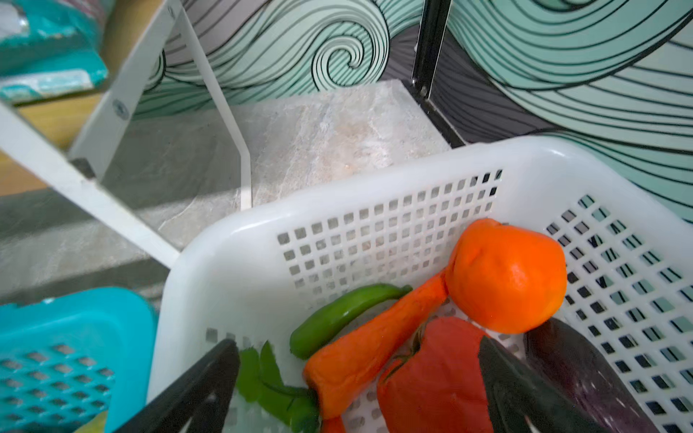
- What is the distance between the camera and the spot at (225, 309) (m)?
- 0.123 m.
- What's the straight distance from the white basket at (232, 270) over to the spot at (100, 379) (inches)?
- 3.7 in.
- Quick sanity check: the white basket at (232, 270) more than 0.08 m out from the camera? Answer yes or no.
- Yes.
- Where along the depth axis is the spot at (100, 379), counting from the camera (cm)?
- 13.3 cm.
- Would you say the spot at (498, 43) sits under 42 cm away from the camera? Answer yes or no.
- Yes.
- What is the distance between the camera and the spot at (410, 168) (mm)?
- 150 mm.
